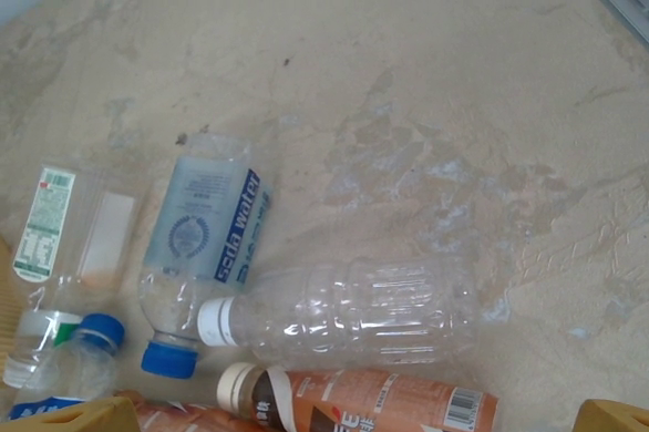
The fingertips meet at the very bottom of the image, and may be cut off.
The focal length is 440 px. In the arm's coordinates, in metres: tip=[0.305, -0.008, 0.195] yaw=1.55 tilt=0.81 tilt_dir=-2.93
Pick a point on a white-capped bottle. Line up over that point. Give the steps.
White-capped bottle: at (362, 311)
Going straight down, the gripper lands at: (417, 410)
Offset right in the picture ~ -0.026 m
Offset up in the picture ~ 0.048 m
Picture right, in the arm's axes = (cos(yaw), sin(yaw)) = (cos(1.55), sin(1.55)) = (0.021, 1.000)
Picture up, in the arm's axes = (-sin(yaw), cos(yaw)) = (-1.000, 0.021)
Move = offset right * picture right + offset up * picture up = -0.026 * (0.021, 1.000) + 0.048 * (-1.000, 0.021) = (-0.049, -0.025) m
Target = tip + move = (0.305, -0.008) + (-0.049, -0.025) = (0.256, -0.033) m
Length of the move = sqrt((-0.049)**2 + (-0.025)**2) = 0.055 m
Lined up already (within 0.02 m)? 0.055 >= 0.02, so no
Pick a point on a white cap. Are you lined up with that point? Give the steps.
White cap: at (213, 320)
Going straight down, the gripper lands at: (417, 410)
Offset right in the picture ~ -0.121 m
Offset up in the picture ~ 0.049 m
Picture right, in the arm's axes = (cos(yaw), sin(yaw)) = (cos(1.55), sin(1.55)) = (0.021, 1.000)
Picture up, in the arm's axes = (-sin(yaw), cos(yaw)) = (-1.000, 0.021)
Move = offset right * picture right + offset up * picture up = -0.121 * (0.021, 1.000) + 0.049 * (-1.000, 0.021) = (-0.052, -0.120) m
Target = tip + move = (0.305, -0.008) + (-0.052, -0.120) = (0.253, -0.128) m
Length of the move = sqrt((-0.052)**2 + (-0.120)**2) = 0.131 m
Lined up (within 0.02 m)? 0.131 >= 0.02, so no
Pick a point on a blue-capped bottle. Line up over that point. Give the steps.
Blue-capped bottle: at (217, 201)
Going straight down, the gripper lands at: (417, 410)
Offset right in the picture ~ -0.121 m
Offset up in the picture ~ 0.125 m
Picture right, in the arm's axes = (cos(yaw), sin(yaw)) = (cos(1.55), sin(1.55)) = (0.021, 1.000)
Picture up, in the arm's axes = (-sin(yaw), cos(yaw)) = (-1.000, 0.021)
Move = offset right * picture right + offset up * picture up = -0.121 * (0.021, 1.000) + 0.125 * (-1.000, 0.021) = (-0.128, -0.118) m
Target = tip + move = (0.305, -0.008) + (-0.128, -0.118) = (0.177, -0.126) m
Length of the move = sqrt((-0.128)**2 + (-0.118)**2) = 0.174 m
Lined up already (within 0.02 m)? 0.174 >= 0.02, so no
